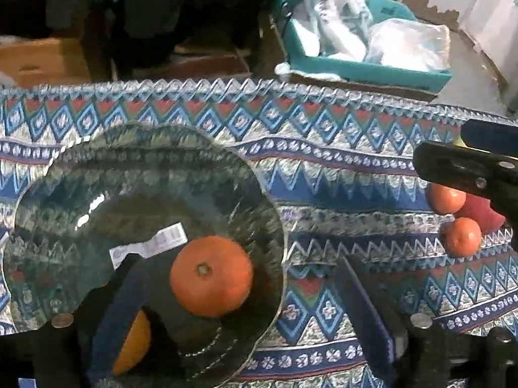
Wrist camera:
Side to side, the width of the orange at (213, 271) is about 60 millimetres.
